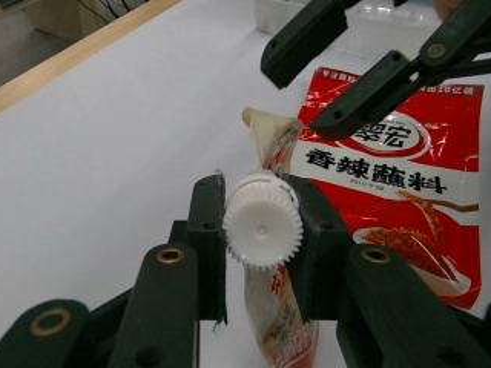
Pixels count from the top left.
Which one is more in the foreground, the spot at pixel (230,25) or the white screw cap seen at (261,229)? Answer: The white screw cap seen at (261,229).
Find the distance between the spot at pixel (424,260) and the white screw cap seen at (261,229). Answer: 18.1 centimeters.
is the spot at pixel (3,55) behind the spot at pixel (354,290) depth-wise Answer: Yes.
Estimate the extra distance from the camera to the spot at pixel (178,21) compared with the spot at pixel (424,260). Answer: 26.5 centimeters.
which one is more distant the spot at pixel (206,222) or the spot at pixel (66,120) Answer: The spot at pixel (66,120).
